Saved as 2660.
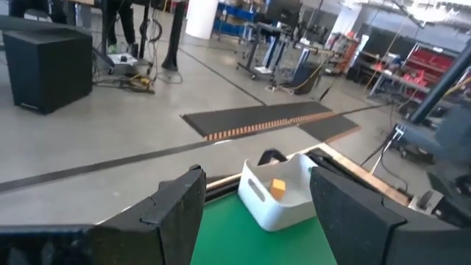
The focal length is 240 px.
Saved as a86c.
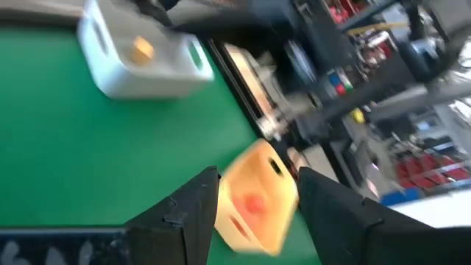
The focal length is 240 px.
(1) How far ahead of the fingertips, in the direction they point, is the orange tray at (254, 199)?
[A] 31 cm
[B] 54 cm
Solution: A
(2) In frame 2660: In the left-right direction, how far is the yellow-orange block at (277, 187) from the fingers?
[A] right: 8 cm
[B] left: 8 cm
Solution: A
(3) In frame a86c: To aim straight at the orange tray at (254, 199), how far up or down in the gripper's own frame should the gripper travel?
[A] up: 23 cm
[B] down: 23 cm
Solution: B
